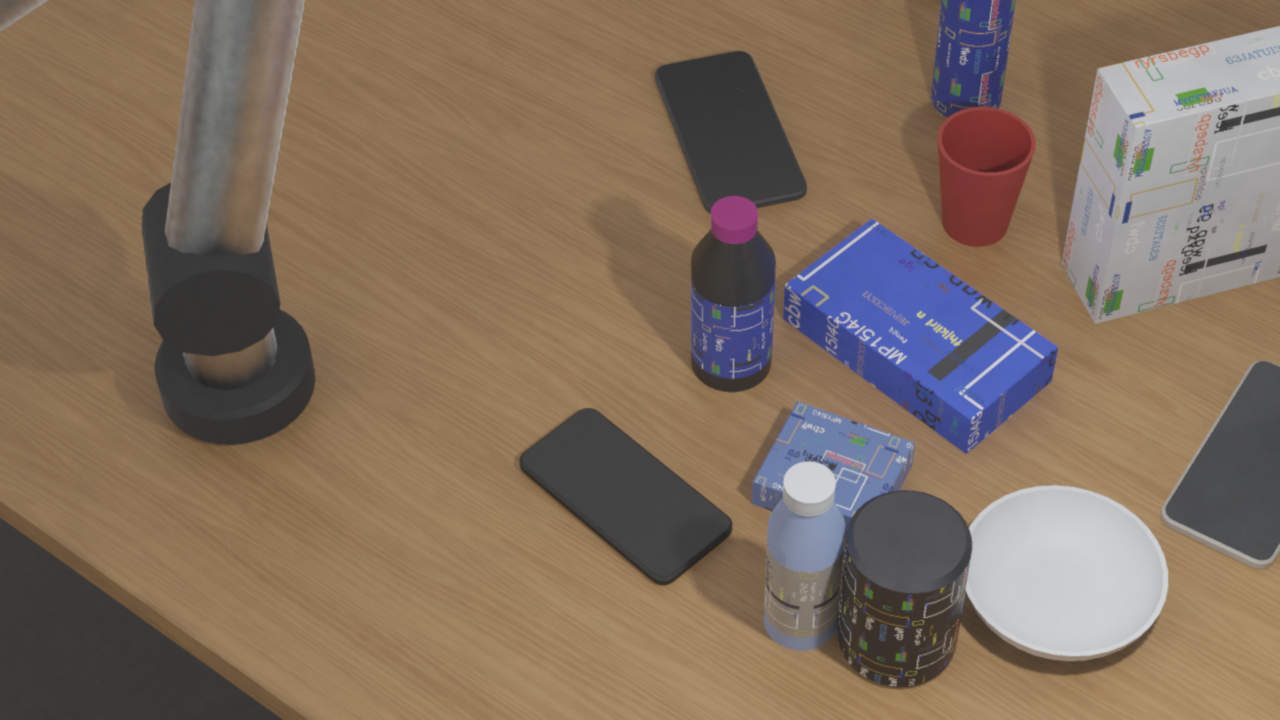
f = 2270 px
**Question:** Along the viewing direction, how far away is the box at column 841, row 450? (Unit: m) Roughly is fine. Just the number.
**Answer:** 1.5

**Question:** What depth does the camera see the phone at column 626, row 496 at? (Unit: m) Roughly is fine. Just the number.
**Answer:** 1.5

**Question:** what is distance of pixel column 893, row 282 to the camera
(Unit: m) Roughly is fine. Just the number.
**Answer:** 1.6

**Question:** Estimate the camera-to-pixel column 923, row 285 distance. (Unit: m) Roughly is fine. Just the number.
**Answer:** 1.6

